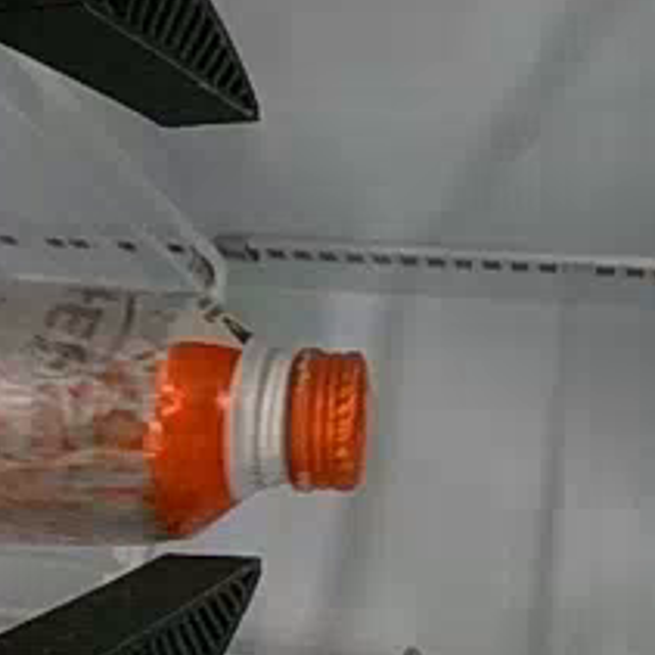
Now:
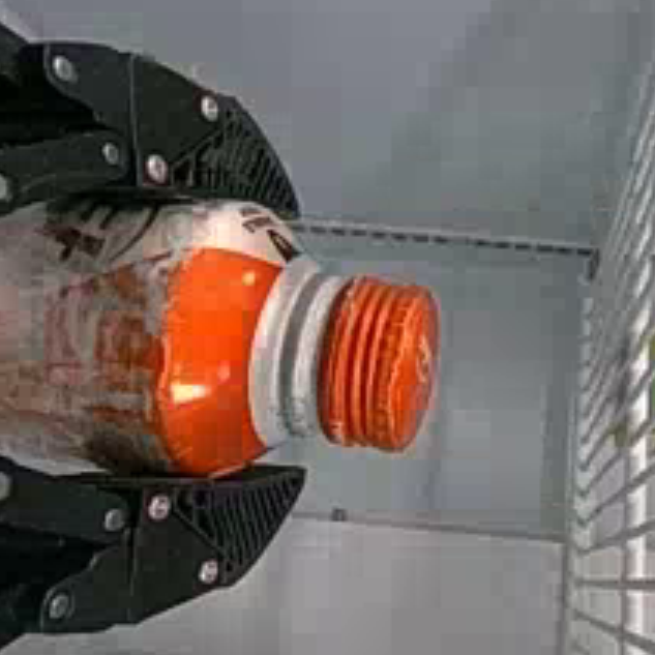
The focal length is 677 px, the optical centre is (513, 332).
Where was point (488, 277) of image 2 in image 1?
[610, 317]
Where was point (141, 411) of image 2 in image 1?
moved
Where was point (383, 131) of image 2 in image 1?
[478, 102]
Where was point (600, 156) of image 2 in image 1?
out of view
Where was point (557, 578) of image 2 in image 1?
out of view
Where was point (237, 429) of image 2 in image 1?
moved
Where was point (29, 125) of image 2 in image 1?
out of view
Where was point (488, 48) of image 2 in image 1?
out of view
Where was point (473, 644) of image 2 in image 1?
out of view
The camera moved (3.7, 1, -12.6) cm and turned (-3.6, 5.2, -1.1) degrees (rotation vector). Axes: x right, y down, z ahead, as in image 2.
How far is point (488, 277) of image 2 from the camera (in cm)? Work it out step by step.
In image 1: (610, 317)
Lens distortion: small
Without the rotation = (610, 317) rotated by (3.6, -5.2, 1.1) degrees = (549, 276)
Disparity in x = 549 - 488 = 61 px
Pixels from centre = 549 - 513 = 36 px
Depth = (focal length * move right - pixels from centre * move ahead) / disparity = (677 * 3.7 - 36 * (-12.6)) / 61 = (2504.9 - (-453.6)) / 61 = 2958.5 / 61 = 48.5 cm
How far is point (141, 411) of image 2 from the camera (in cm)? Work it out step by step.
In image 1: it moved, so can't triangulate
Depth by eye ≈ 13.5 cm
